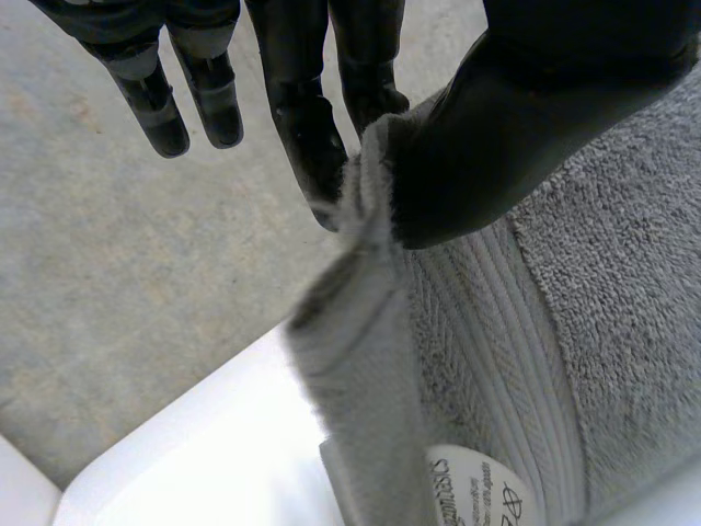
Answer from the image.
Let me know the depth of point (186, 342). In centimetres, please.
64.8 centimetres.
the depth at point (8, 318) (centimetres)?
55.2 centimetres.
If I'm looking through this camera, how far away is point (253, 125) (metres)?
0.658 metres.
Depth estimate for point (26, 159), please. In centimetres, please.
54.3 centimetres.
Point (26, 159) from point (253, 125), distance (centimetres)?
29.8 centimetres.
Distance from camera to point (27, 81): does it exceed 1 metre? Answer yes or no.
No.
